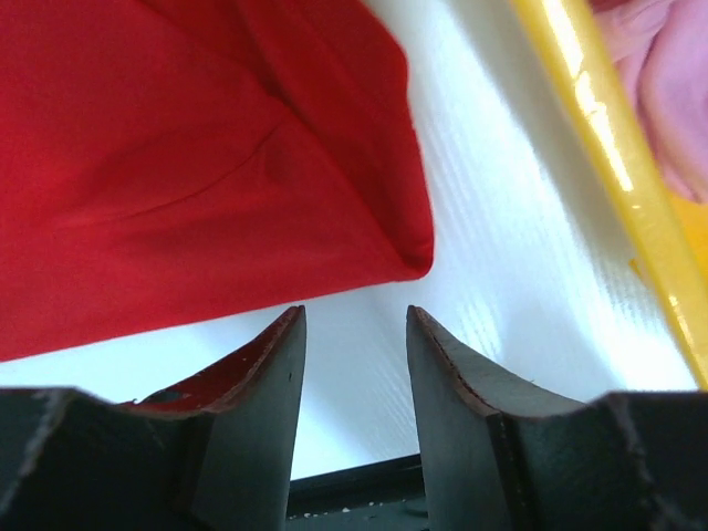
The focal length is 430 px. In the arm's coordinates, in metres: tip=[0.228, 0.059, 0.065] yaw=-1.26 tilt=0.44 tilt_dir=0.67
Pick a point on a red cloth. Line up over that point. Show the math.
Red cloth: at (210, 159)
Where the gripper would land: (367, 251)
Gap right in the image ≈ -0.067 m
Gap up in the image ≈ 0.037 m
Image right, in the arm's axes = (cos(yaw), sin(yaw)) = (cos(-1.26), sin(-1.26)) = (0.306, -0.952)
Image up, in the arm's axes = (-sin(yaw), cos(yaw)) = (0.952, 0.306)
Move = gap right * image right + gap up * image up = -0.067 * (0.306, -0.952) + 0.037 * (0.952, 0.306) = (0.015, 0.075) m
Target = tip + move = (0.228, 0.059) + (0.015, 0.075) = (0.243, 0.134) m
Distance to move = sqrt(0.015^2 + 0.075^2) = 0.076 m
Lined up to begin with (within 0.02 m)? 0.076 >= 0.02, so no
